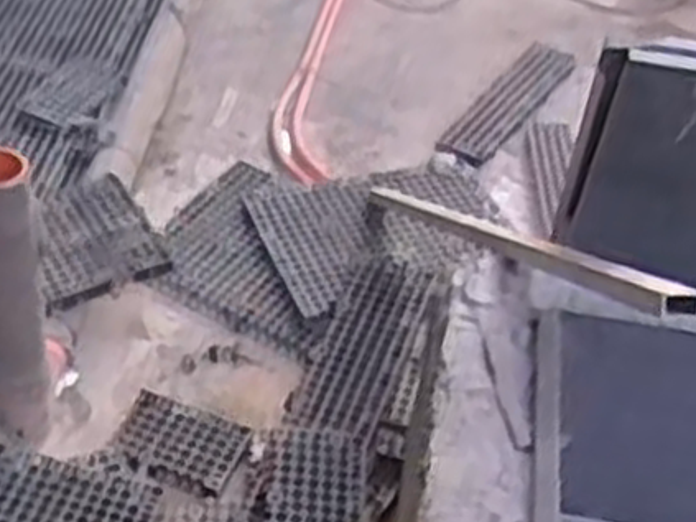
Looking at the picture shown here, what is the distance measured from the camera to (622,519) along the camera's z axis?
5.502 ft

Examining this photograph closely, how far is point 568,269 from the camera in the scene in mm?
1350

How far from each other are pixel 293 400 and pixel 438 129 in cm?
90.1

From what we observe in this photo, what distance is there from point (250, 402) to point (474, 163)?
0.750m

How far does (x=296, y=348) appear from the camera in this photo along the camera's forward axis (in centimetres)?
211.0

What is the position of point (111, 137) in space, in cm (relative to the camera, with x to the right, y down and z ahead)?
(-46.8, -24.1, 239.0)

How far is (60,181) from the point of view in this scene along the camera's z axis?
227.6 centimetres

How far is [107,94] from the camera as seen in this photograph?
2497 millimetres

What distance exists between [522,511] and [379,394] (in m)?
0.729

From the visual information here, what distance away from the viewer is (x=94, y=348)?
2058mm

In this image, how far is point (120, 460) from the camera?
6.160ft

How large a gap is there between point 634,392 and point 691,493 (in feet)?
0.671

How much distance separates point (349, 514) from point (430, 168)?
34.66 inches

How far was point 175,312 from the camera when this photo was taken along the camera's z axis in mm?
2160

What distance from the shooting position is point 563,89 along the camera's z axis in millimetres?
2646

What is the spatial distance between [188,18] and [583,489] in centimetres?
157.9

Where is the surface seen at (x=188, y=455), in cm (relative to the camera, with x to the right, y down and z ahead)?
(-26.0, 31.6, 193.3)

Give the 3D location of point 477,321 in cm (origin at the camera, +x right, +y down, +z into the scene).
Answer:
(15.6, 7.5, 146.7)
